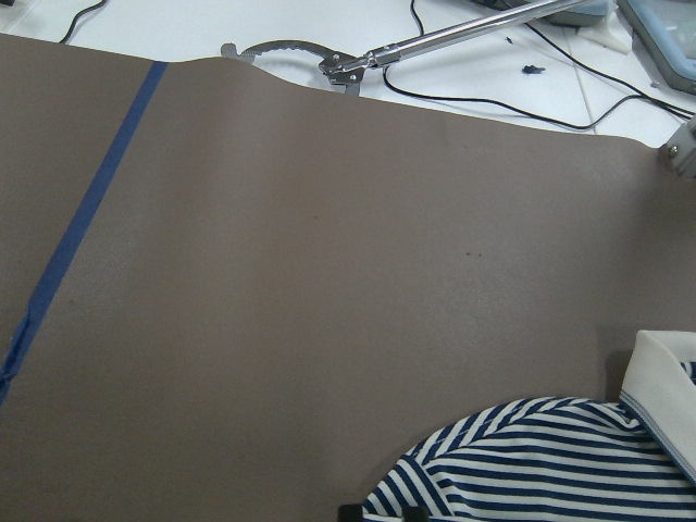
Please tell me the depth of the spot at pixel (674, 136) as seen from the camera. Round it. 36cm
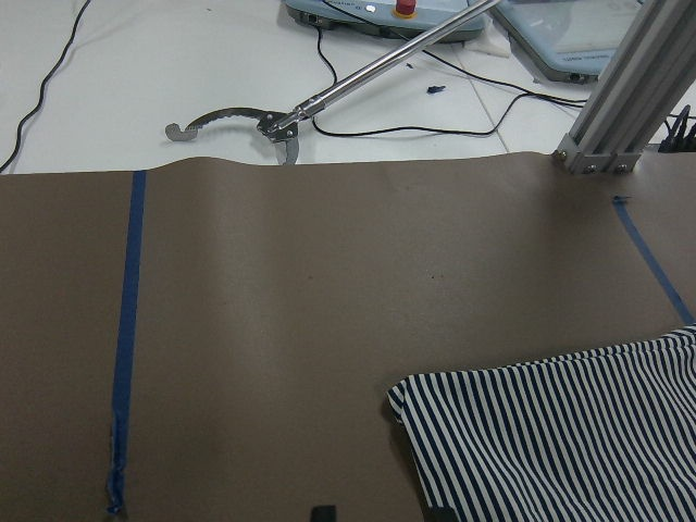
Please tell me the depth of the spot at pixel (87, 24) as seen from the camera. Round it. 70cm
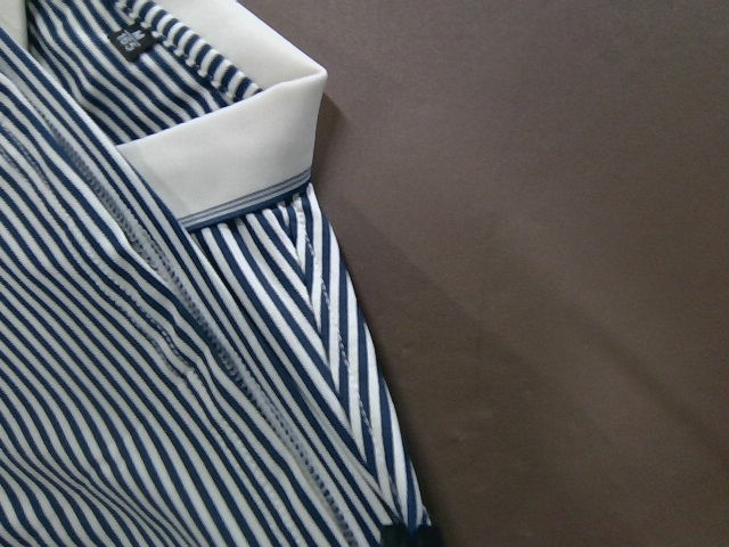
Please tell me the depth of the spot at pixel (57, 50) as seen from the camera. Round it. 21cm
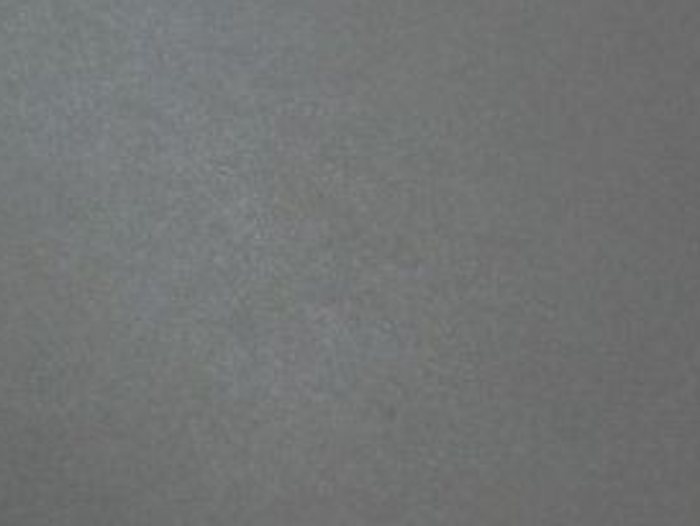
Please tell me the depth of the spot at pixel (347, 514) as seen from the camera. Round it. 20cm
